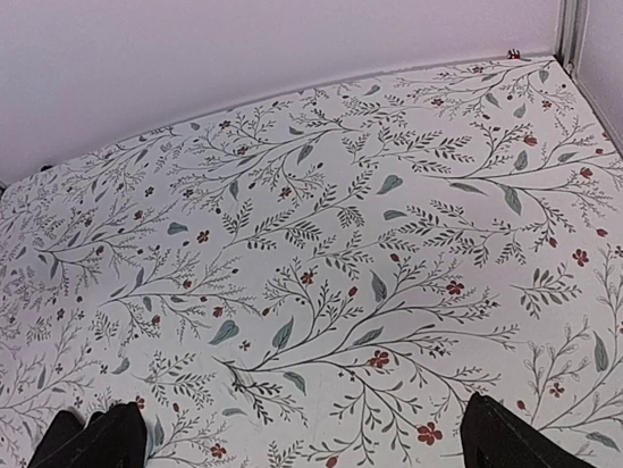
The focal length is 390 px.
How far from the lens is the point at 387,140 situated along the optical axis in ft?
1.425

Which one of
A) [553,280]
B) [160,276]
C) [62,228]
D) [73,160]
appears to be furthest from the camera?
[73,160]

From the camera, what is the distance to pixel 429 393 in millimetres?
280

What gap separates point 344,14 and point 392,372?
43.2 cm

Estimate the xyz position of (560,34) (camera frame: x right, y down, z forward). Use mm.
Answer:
(369, -291, 437)

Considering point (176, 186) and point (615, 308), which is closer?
point (615, 308)

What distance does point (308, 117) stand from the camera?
0.494 m

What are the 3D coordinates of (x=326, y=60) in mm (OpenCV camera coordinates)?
(23, -248, 518)

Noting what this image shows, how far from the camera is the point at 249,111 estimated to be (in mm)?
538

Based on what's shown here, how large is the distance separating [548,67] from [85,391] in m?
0.715

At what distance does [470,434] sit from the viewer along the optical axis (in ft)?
0.295

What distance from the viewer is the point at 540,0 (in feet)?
1.325

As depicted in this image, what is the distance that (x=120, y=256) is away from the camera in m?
0.456

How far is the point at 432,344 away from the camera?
300mm

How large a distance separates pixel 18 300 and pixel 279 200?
17.58 inches

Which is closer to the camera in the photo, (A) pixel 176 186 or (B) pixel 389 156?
(B) pixel 389 156

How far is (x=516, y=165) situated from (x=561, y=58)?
0.263m

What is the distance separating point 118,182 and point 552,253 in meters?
0.580

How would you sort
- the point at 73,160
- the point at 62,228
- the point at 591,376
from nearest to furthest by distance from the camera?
the point at 591,376 → the point at 62,228 → the point at 73,160

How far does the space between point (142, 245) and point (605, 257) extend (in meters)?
0.513

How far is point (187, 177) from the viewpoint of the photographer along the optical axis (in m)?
0.497

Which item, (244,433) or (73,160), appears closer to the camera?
(244,433)

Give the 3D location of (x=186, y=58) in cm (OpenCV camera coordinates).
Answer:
(-18.2, -25.8, 50.9)
